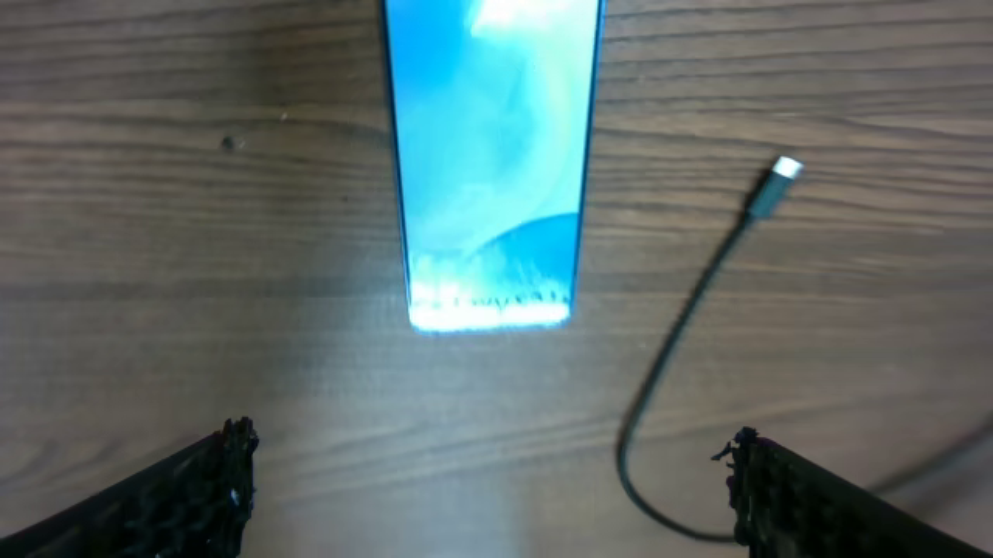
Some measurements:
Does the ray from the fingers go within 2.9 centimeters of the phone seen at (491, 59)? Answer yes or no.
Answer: no
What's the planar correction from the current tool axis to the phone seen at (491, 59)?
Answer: left 2 millimeters; up 64 millimeters
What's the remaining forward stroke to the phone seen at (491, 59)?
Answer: about 121 millimeters
